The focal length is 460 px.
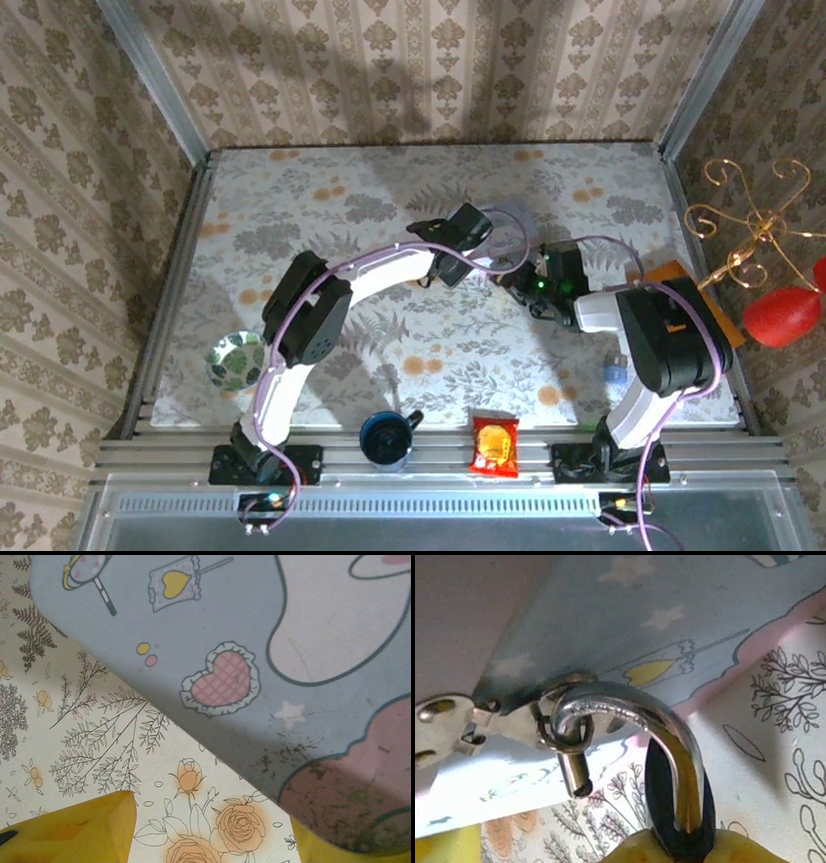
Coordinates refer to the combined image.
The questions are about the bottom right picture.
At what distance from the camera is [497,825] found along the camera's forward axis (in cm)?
25.7

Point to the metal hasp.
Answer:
(435, 728)

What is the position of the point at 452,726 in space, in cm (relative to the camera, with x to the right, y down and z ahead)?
(-2.7, 0.3, 7.9)

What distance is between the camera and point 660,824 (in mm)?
89

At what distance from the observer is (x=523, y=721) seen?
8.5 cm

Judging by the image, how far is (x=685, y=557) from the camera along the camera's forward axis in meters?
0.059

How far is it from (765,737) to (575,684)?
0.044 meters

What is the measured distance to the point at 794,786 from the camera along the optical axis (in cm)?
9.4

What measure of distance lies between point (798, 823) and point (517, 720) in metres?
0.060

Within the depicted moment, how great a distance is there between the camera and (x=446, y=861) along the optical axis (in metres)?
0.141

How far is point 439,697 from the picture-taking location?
0.072 meters

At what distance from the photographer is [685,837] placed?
85 millimetres

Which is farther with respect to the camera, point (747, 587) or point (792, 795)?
point (792, 795)

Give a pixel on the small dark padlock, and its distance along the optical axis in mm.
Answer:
(659,793), 91 mm

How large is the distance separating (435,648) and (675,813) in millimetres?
50

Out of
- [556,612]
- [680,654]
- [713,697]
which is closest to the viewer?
[556,612]

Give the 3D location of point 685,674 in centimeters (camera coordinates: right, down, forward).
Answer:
(1.3, -0.7, 9.4)

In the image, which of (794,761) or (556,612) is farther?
(794,761)

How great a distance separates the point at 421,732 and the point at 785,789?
70 millimetres
